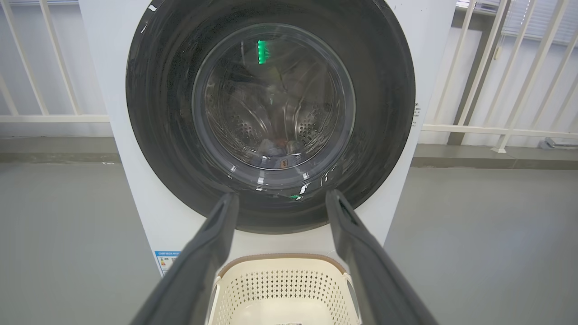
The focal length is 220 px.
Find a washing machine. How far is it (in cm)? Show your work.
Pixel: (268, 91)
Opposite edges: (114, 136), (417, 136)
Size in the image = 417 − 114 = 303 px
Real size ≈ 56.4 cm
Distance = focal length × real size ÷ size in the image = 220 × 56.4 ÷ 303 = 41.0 cm
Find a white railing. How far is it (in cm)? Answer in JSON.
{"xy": [506, 130], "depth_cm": 118.6}
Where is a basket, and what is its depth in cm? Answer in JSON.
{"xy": [277, 289], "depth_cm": 54.2}
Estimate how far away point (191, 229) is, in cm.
48.7
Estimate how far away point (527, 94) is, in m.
1.11
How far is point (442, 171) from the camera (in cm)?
122.1
